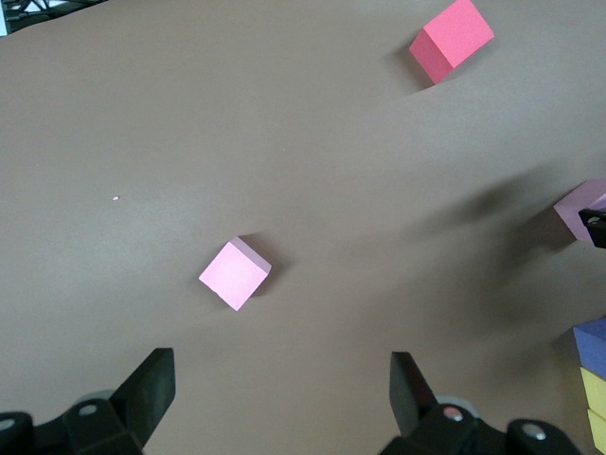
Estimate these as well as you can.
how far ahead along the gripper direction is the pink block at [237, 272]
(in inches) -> That'd be 10.9 inches.
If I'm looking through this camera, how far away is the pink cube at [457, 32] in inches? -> It's roughly 16.6 inches from the lens.
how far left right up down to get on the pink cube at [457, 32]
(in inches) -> Roughly 7.3 inches to the right and 10.6 inches up.
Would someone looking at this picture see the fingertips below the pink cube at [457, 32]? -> Yes.
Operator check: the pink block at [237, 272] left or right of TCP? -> My answer: left.
